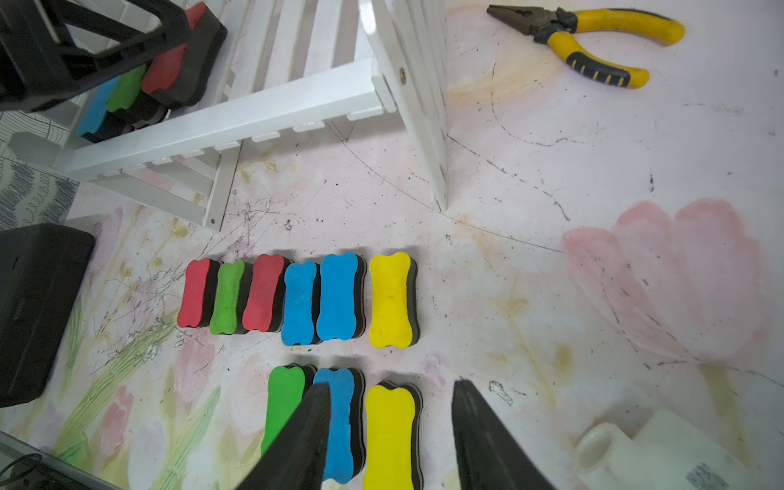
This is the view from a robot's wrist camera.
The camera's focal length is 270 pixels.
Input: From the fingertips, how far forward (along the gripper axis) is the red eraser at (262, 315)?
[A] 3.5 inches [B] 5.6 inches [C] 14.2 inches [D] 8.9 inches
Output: [B]
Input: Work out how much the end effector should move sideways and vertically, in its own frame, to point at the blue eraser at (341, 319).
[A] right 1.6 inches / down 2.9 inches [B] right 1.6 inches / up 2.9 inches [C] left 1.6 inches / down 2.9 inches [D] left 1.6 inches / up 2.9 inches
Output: [C]
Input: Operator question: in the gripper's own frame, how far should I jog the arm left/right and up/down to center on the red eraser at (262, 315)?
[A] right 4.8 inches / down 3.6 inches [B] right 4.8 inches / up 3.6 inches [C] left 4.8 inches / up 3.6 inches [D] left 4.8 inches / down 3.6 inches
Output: [D]
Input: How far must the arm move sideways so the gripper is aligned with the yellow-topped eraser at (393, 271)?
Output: right 0.1 inches
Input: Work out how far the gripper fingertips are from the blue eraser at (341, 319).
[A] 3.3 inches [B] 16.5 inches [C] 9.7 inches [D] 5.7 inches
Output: [D]
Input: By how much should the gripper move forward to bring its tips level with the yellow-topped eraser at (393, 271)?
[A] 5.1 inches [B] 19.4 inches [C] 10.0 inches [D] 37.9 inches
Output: [A]
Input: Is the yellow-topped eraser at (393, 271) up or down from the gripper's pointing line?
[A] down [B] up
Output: [A]
